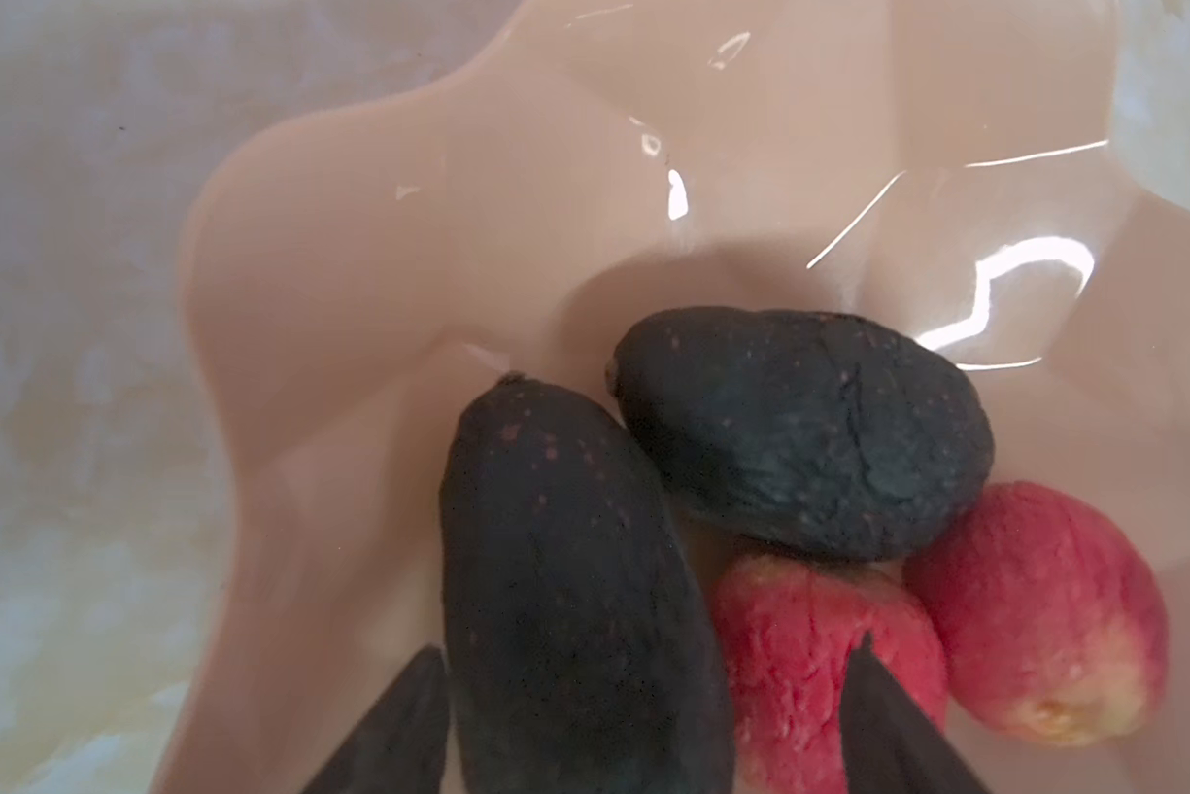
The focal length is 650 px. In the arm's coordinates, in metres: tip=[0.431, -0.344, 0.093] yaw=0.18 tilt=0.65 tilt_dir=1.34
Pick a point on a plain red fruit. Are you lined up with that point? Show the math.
Plain red fruit: at (1037, 584)
Where the gripper would land, going straight down: (626, 674)
Error right in the picture ≈ 0.098 m
Error up in the picture ≈ 0.001 m
Picture right, in the arm's axes = (cos(yaw), sin(yaw)) = (cos(0.18), sin(0.18)) = (0.984, 0.179)
Picture up, in the arm's axes = (-sin(yaw), cos(yaw)) = (-0.179, 0.984)
Move = error right × picture right + error up × picture up = 0.098 × (0.984, 0.179) + 0.001 × (-0.179, 0.984) = (0.096, 0.019) m
Target = tip + move = (0.431, -0.344) + (0.096, 0.019) = (0.527, -0.325) m
Length of the move = √(0.096² + 0.019²) = 0.098 m
Lined up (within 0.02 m)? 0.098 ≥ 0.02, so no
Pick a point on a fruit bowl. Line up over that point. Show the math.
Fruit bowl: at (732, 122)
Where the gripper would land, going straight down: (626, 674)
Error right in the picture ≈ 0.039 m
Error up in the picture ≈ 0.102 m
Picture right, in the arm's axes = (cos(yaw), sin(yaw)) = (cos(0.18), sin(0.18)) = (0.984, 0.179)
Picture up, in the arm's axes = (-sin(yaw), cos(yaw)) = (-0.179, 0.984)
Move = error right × picture right + error up × picture up = 0.039 × (0.984, 0.179) + 0.102 × (-0.179, 0.984) = (0.020, 0.107) m
Target = tip + move = (0.431, -0.344) + (0.020, 0.107) = (0.451, -0.237) m
Length of the move = √(0.020² + 0.107²) = 0.109 m
Lined up to begin with (within 0.02 m)? 0.109 ≥ 0.02, so no
